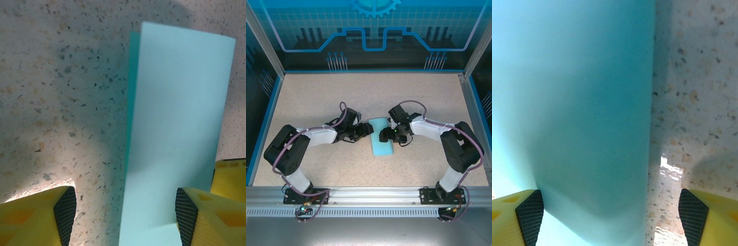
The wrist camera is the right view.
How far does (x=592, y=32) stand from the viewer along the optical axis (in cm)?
7.5

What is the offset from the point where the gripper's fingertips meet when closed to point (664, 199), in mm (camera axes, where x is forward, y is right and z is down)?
(15, 28, 6)

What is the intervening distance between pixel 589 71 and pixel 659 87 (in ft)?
0.107

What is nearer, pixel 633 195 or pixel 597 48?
pixel 597 48

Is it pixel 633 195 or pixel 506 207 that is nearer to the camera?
pixel 506 207

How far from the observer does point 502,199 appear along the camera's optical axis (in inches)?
3.03

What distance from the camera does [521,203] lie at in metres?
0.073

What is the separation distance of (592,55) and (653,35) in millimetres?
28

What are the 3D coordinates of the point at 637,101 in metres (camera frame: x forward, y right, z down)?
(0.087, 0.010, -0.009)

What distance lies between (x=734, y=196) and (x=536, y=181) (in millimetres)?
98

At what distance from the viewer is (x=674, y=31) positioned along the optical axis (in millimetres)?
83

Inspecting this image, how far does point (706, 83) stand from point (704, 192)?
46 mm

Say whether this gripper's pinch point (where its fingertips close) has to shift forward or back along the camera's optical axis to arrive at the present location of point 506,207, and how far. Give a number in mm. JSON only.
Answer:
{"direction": "back", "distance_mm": 23}

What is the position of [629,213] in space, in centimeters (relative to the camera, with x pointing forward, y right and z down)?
(10.6, 0.7, 4.8)

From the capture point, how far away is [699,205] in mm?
75

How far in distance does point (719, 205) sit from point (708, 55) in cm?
5.7

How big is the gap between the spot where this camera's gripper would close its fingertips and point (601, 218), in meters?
0.020

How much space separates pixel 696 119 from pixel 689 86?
0.015m

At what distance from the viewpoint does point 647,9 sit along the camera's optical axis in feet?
0.253

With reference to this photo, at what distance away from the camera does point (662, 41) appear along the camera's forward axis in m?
0.085

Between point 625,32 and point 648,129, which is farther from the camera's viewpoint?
point 648,129

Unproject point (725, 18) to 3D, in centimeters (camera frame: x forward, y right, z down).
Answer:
(7.6, 4.1, -3.9)

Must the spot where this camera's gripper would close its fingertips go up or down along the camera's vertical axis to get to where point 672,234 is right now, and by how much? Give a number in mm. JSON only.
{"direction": "down", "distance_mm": 27}

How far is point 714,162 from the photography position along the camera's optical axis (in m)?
0.093

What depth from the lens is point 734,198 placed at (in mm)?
94
